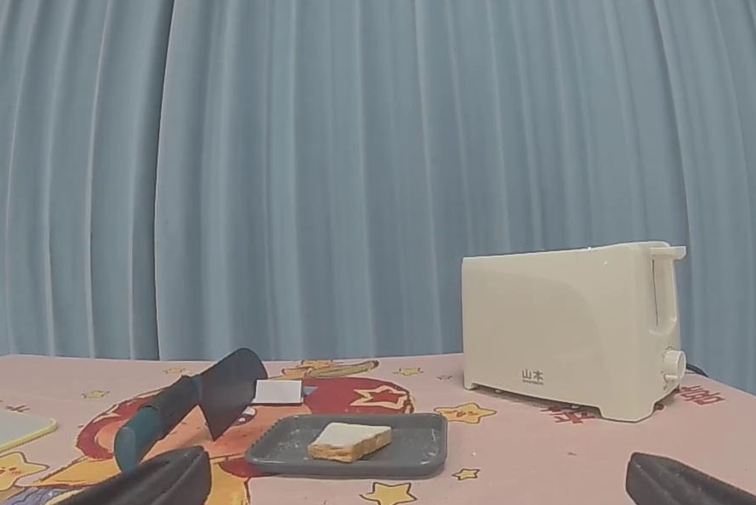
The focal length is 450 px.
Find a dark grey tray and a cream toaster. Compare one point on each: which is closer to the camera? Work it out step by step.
Dark grey tray: pixel (294, 442), depth ≈ 35.3 cm
Cream toaster: pixel (573, 323), depth ≈ 40.6 cm
Depths: 35.3 < 40.6
Closer: dark grey tray
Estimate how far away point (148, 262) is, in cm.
122.8
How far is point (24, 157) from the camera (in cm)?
126.1
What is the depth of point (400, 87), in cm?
126.7
